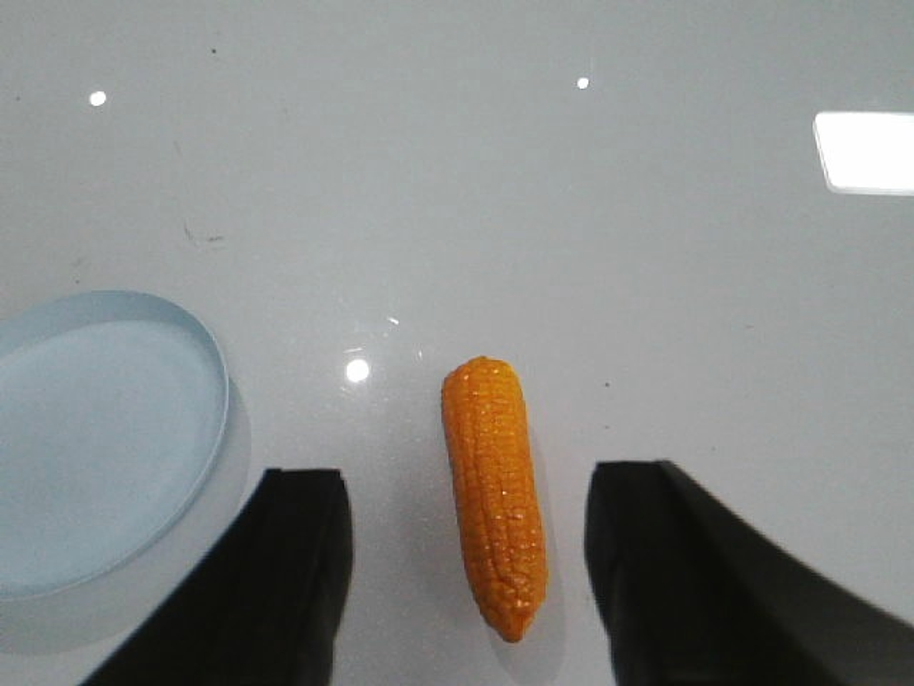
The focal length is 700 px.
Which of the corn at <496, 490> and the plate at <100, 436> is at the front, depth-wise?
The corn.
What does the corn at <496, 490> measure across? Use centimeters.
About 3.9 centimeters.
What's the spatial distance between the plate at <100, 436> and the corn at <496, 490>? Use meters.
About 0.233 meters.
